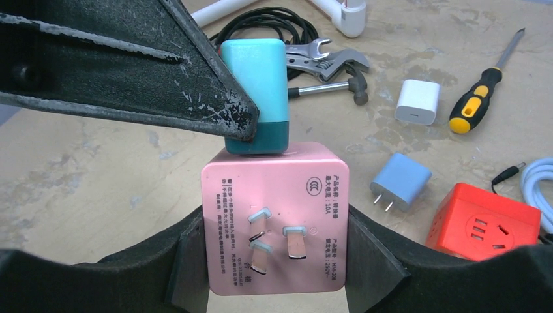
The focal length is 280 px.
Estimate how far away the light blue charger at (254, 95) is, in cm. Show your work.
True size ~ 4.3 cm
Edges: (252, 38), (258, 153)
Size in pixels = sqrt((258 - 252)**2 + (153 - 38)**2) = 115 px
Distance = focal length * true size / size in pixels = 280 * 4.3 / 115 = 10.5 cm
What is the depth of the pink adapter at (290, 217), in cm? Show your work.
True size ~ 5.8 cm
Edges: (204, 221), (348, 215)
Size in pixels = sqrt((348 - 204)**2 + (221 - 215)**2) = 144 px
Distance = focal length * true size / size in pixels = 280 * 5.8 / 144 = 11.3 cm
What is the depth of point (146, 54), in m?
0.091
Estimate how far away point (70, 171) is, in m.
0.391
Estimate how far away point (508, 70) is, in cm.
34.2
